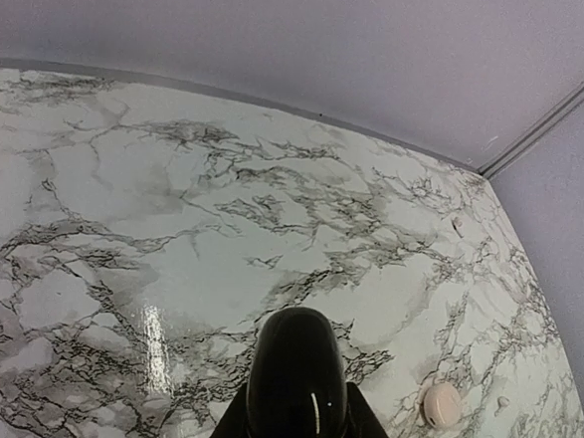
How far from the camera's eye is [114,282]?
0.212 metres

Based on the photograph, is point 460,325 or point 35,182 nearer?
point 35,182

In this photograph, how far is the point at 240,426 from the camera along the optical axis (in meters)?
0.068

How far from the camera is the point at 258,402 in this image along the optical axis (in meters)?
0.067

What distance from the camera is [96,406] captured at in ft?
0.528

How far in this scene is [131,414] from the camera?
0.170 metres

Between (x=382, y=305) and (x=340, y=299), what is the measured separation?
0.054m

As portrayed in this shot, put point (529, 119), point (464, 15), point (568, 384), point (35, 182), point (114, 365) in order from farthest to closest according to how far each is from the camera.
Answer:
point (529, 119) > point (568, 384) > point (464, 15) > point (35, 182) > point (114, 365)

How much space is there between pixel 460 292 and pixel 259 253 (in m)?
0.298

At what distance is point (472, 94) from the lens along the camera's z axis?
1.714 feet

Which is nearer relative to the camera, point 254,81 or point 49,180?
point 49,180

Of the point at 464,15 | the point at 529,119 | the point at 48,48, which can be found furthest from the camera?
the point at 529,119

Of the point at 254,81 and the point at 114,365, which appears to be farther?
the point at 254,81

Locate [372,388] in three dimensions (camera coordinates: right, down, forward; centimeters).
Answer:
(7.2, 15.1, 26.7)

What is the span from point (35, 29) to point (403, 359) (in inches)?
20.61

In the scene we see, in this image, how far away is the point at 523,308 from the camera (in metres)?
0.503

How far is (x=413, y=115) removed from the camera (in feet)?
1.789

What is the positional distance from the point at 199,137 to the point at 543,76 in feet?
2.159

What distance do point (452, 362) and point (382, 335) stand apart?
0.373 ft

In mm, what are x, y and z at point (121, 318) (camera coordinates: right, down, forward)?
(-116, 67, 202)

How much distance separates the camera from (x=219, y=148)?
33.2cm

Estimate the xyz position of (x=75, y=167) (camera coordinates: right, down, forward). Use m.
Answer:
(-0.181, -0.043, 0.238)

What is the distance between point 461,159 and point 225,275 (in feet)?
2.187
